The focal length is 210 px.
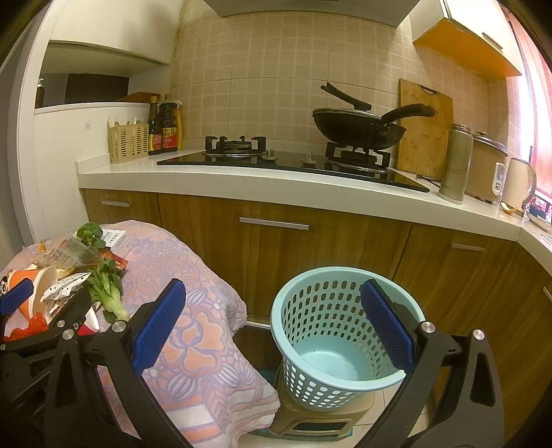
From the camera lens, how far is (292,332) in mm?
402

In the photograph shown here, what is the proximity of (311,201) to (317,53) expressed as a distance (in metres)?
0.791

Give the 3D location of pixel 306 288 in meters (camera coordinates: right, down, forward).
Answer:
(0.061, 0.126, 0.397)

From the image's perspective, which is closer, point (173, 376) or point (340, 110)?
point (173, 376)

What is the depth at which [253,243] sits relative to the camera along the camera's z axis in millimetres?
469

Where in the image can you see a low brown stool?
(321, 417)

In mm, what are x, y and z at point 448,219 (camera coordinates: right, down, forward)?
(374, -11, 346)

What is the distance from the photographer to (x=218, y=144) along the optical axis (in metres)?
0.658

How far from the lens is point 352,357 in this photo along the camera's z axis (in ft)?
1.394

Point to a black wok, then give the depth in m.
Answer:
[359, 128], 0.496 m

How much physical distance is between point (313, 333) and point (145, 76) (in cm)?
142.4

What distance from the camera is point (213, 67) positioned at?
79.5cm

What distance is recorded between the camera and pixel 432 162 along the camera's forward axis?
743 mm

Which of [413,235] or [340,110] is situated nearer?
[413,235]

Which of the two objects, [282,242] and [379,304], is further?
[282,242]

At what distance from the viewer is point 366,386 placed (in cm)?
18.2

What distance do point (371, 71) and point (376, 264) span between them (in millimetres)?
842

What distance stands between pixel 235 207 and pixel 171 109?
2.432 ft

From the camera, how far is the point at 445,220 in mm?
348

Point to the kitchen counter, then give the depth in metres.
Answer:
(242, 179), 0.398 metres

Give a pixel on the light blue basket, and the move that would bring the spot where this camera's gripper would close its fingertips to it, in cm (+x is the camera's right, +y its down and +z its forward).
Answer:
(311, 389), offset (5.5, 22.4, 12.7)
